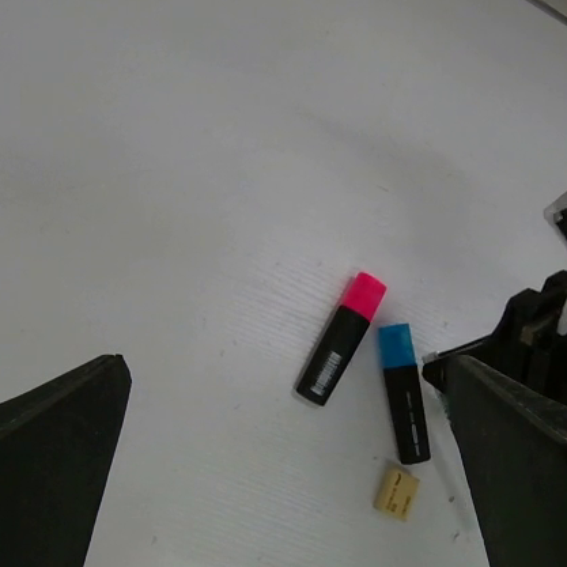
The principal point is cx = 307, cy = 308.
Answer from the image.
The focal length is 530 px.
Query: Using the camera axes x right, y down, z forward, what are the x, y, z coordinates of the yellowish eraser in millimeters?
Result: (66, 131, 382)
